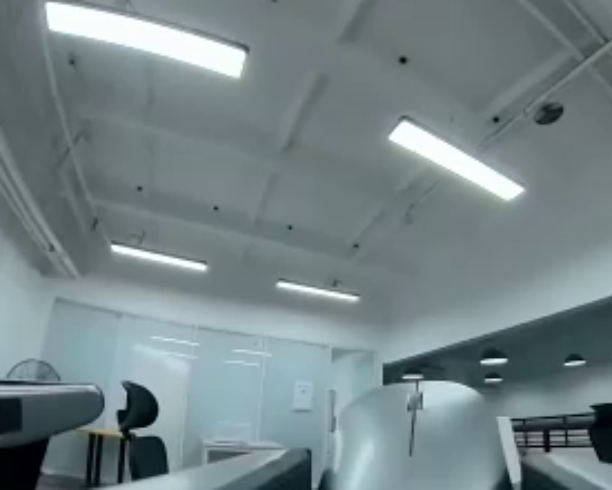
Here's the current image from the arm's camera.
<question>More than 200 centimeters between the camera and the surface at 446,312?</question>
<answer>yes</answer>
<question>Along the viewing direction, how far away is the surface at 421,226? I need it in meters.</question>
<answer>4.642</answer>
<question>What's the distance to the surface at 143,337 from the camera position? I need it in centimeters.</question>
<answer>510.3</answer>
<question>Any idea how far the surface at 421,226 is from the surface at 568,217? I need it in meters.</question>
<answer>2.078</answer>
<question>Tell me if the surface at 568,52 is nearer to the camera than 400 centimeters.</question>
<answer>yes</answer>
